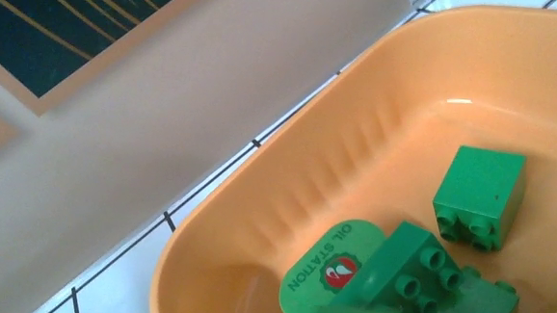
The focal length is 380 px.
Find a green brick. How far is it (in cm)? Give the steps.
Position in the image: (477, 199)
Edges: (465, 240), (492, 150)
Apparent size = √((492 − 465)² + (240 − 150)²) = 94 px
Physical size ≈ 4.7 cm
Distance = focal length × physical size / apparent size = 380 × 4.7 / 94 = 19.0 cm
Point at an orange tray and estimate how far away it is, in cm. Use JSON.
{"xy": [512, 79], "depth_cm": 21.5}
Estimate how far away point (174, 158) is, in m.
0.382
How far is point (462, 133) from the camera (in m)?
0.242
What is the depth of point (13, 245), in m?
0.346
